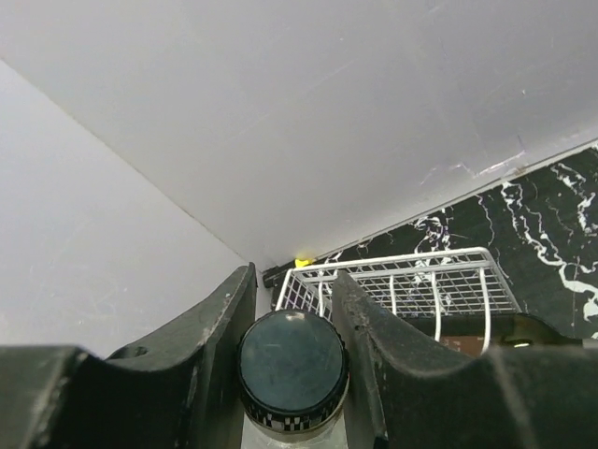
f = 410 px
sensor-to-spot at (18, 152) distance (meters)	0.421
greater camera distance (the spot at (157, 206), the dark screw cap @ (291, 365))	spot at (157, 206)
estimated depth of the spot at (62, 229) (meters)	0.429
depth at the spot at (188, 54) (meters)	0.457
distance from camera to the spot at (8, 76) (meters)	0.448
distance camera to the spot at (334, 215) (meters)	0.619
the spot at (77, 58) depth estimate (meters)	0.456
